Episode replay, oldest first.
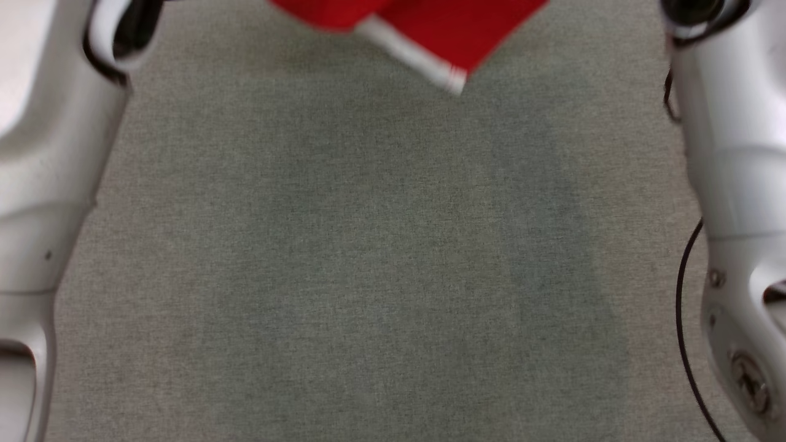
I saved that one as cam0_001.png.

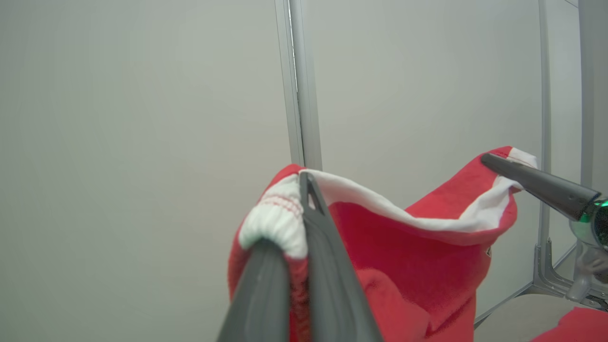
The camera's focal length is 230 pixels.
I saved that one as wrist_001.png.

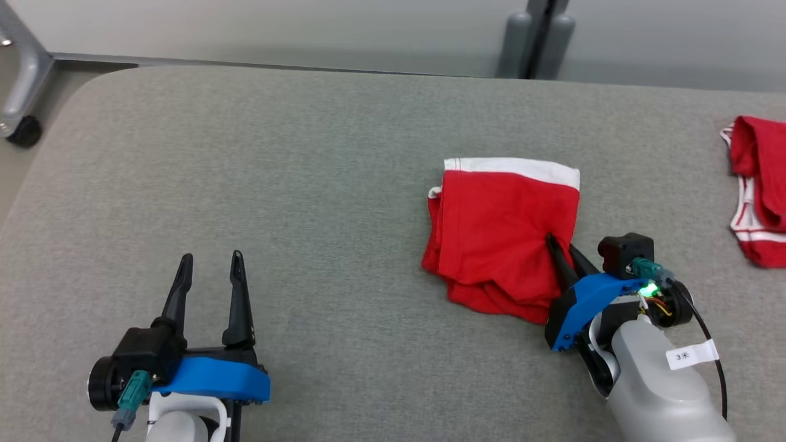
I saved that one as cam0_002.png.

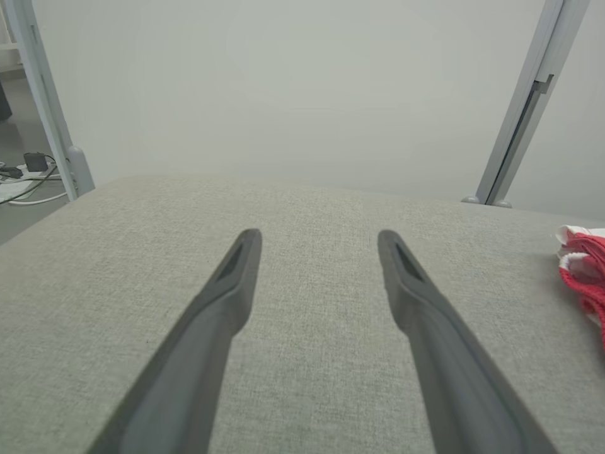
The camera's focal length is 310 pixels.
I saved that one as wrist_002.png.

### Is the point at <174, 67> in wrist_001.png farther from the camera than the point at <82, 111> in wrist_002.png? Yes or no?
No.

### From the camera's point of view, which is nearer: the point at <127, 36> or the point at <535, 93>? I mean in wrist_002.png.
The point at <535, 93>.

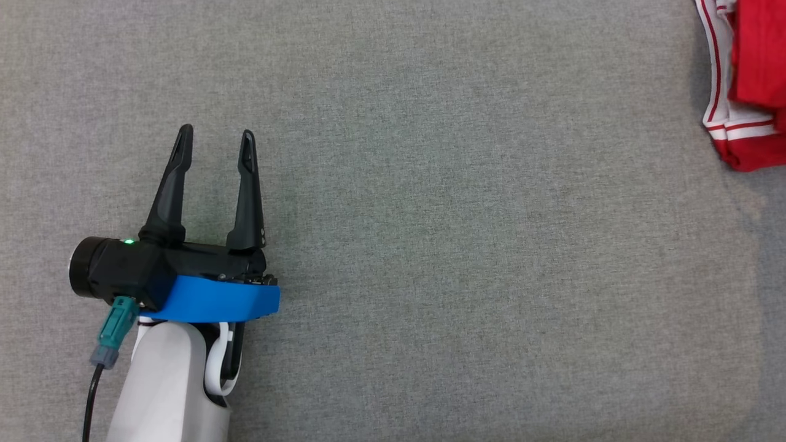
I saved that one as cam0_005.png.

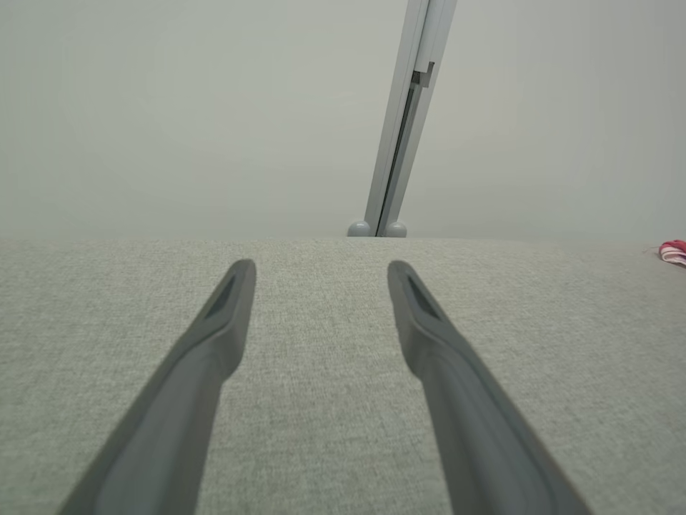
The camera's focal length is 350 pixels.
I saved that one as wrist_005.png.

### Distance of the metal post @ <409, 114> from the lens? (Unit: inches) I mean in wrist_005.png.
~21.7 inches.

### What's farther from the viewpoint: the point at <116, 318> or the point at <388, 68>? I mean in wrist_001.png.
The point at <388, 68>.

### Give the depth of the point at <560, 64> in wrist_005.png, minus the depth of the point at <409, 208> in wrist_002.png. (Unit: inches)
7.5 inches.

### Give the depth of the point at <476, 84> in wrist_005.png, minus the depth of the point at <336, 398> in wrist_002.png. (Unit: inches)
14.5 inches.

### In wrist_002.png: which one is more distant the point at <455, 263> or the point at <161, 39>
The point at <161, 39>.

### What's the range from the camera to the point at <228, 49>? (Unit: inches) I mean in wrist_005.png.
~17.3 inches.

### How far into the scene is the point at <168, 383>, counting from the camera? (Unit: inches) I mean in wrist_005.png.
~2.5 inches.

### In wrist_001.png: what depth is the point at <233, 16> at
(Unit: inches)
~15.9 inches.

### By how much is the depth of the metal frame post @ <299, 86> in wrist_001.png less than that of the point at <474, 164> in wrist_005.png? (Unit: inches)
5.8 inches.

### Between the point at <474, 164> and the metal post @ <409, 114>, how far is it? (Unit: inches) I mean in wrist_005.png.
~6.0 inches.

